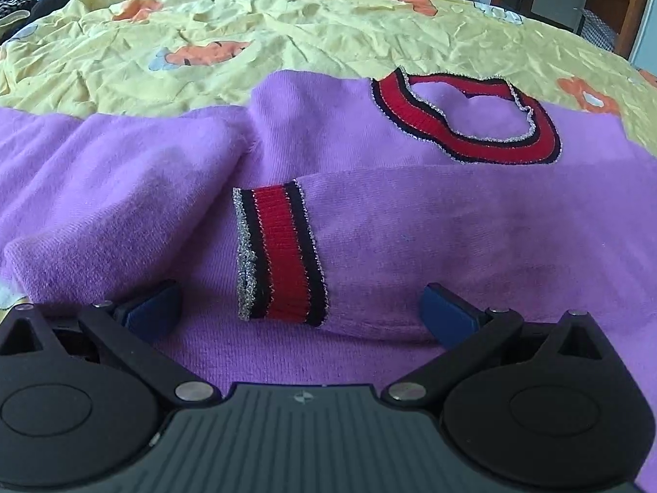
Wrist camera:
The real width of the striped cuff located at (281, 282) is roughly 3 cm.
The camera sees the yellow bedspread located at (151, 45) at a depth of 31 cm.
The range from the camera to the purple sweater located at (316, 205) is 17 cm.
